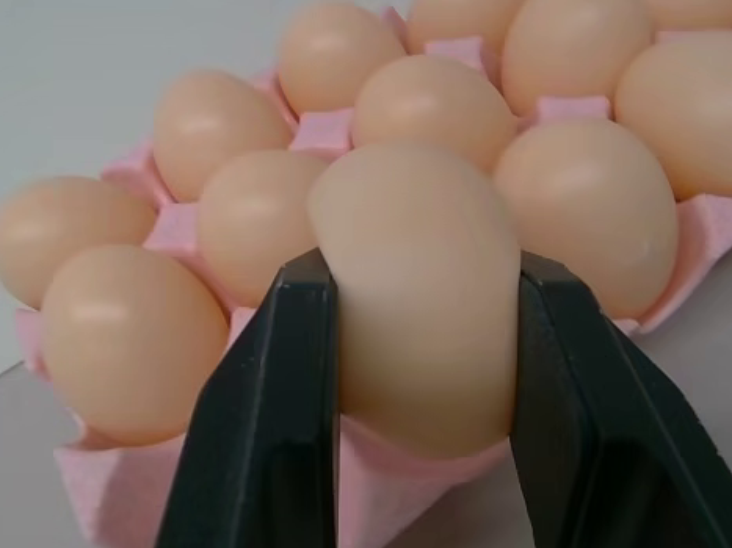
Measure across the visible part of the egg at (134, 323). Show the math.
Actual size: about 3.9 cm
Edge pixels: (86, 424), (166, 257)
Apparent size = sqrt((166 - 86)^2 + (424 - 257)^2) = 185 px
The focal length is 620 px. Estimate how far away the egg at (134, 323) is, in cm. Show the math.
Depth = focal length * actual size / apparent size = 620 * 3.9 / 185 = 13.1 cm
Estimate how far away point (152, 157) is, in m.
0.183
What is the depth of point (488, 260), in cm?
8.6
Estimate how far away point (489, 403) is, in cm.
8.4
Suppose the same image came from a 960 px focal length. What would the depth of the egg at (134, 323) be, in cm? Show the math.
Depth = focal length * actual size / apparent size = 960 * 3.9 / 185 = 20.2 cm
